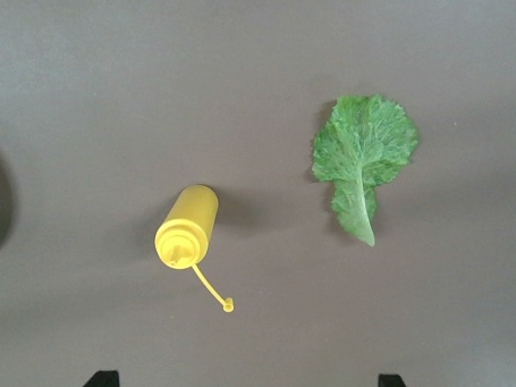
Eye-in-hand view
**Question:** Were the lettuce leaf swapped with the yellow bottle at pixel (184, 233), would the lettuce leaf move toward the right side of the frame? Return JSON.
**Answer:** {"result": "no"}

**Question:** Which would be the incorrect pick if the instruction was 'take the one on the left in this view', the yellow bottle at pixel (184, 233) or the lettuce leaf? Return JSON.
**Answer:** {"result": "the lettuce leaf"}

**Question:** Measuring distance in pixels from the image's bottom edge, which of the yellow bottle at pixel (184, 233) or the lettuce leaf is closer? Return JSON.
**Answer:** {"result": "the yellow bottle"}

